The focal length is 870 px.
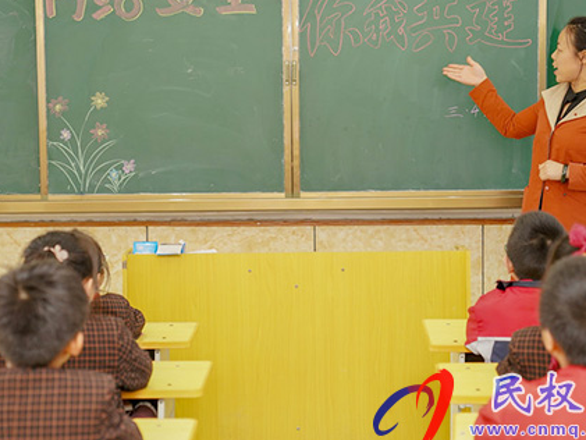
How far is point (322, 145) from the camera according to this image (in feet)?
12.7

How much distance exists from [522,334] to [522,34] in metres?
1.94

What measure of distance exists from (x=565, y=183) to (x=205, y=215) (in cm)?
157

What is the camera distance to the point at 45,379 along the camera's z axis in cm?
171

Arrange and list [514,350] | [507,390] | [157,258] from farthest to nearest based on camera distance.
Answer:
1. [157,258]
2. [514,350]
3. [507,390]

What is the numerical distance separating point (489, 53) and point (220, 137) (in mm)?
1235

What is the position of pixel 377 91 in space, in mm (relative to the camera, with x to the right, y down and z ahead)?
(375, -568, 3837)

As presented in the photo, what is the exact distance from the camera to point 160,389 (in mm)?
2352

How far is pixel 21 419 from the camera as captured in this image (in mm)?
1700

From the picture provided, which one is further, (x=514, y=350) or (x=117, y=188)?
(x=117, y=188)

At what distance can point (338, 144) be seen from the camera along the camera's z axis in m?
3.86

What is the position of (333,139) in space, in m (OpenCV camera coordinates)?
(0.18, -0.36, 3.86)

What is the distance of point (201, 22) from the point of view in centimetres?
382

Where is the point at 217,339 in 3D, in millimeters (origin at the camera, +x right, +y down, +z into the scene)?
(-296, 469, 3458)

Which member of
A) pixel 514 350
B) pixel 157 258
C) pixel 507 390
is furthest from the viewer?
pixel 157 258

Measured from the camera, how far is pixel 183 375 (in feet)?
8.08

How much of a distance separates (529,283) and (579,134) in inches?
41.7

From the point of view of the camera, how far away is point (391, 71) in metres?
3.82

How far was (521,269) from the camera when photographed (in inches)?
107

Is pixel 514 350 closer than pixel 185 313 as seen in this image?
Yes

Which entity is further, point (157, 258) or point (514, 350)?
point (157, 258)

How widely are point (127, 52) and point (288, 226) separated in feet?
3.46

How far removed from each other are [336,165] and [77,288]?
6.88 ft
